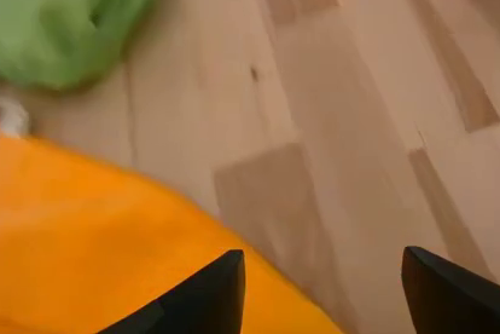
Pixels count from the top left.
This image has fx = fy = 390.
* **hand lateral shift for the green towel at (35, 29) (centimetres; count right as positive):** -16.2
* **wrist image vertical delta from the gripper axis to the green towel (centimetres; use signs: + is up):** +7.1
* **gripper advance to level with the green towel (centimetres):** 15.9
